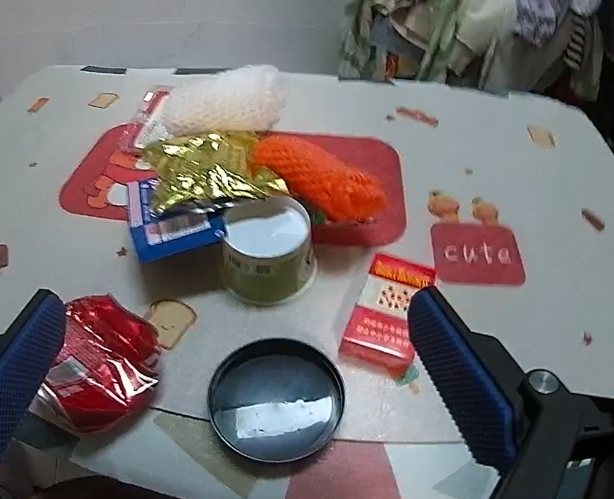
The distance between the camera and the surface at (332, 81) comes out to 612 millimeters.
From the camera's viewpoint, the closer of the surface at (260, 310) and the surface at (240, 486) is the surface at (240, 486).
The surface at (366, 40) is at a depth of 1078 millimeters.
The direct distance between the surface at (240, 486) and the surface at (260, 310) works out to 145 millimeters.
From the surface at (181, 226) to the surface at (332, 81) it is 391 millimeters.
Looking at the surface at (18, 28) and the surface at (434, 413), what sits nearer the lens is the surface at (434, 413).
